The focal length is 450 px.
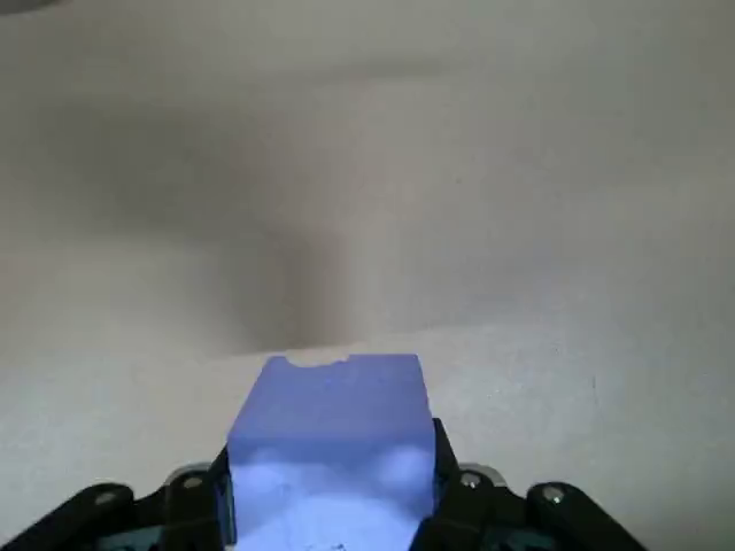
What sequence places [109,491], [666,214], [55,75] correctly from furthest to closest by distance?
[666,214]
[55,75]
[109,491]

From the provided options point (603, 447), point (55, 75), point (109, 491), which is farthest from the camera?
point (603, 447)

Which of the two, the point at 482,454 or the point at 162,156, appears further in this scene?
the point at 482,454

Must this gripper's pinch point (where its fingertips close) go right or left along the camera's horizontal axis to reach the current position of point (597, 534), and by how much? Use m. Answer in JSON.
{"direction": "right", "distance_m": 0.053}

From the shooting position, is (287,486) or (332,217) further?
(332,217)

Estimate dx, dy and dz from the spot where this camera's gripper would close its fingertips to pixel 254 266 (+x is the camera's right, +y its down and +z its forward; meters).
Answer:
(-0.052, -0.060, 0.078)

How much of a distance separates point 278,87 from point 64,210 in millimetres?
122

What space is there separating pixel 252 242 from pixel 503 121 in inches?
5.69

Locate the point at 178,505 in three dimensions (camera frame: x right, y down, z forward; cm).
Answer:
(-4.2, 5.1, 9.8)

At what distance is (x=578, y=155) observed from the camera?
0.776 feet

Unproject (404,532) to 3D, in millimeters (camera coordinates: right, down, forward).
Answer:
(10, 69, 119)

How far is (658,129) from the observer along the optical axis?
0.237 metres

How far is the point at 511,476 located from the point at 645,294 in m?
0.137

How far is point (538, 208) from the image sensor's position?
9.48 inches

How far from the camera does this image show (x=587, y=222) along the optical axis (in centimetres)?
24.5

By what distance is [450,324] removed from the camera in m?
0.250

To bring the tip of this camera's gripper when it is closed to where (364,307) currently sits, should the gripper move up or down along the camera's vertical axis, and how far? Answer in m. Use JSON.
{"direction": "up", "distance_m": 0.038}

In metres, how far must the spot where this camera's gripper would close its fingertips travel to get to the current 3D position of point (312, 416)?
0.034

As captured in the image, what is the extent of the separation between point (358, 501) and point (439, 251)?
150mm

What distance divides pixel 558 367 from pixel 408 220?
0.127m

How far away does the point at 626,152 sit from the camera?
0.783ft

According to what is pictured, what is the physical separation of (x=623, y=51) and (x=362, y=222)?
16.0 centimetres

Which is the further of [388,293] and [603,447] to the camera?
[603,447]

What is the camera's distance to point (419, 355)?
0.253 metres

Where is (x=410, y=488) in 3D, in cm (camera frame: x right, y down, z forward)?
(1.1, 5.6, 11.7)

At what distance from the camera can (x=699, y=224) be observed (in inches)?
9.90

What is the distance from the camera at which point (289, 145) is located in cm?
22.2
